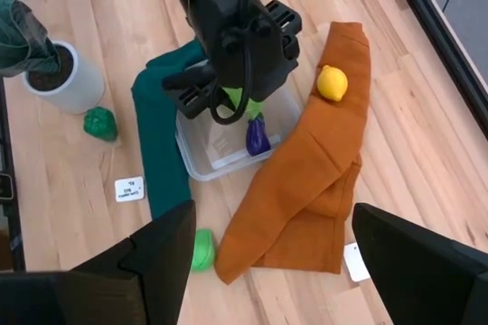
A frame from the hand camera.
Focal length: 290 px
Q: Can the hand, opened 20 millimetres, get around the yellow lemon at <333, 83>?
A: no
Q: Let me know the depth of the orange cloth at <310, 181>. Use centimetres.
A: 38.7
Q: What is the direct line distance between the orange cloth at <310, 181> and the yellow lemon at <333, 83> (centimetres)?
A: 15.5
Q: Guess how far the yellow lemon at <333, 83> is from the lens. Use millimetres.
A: 431
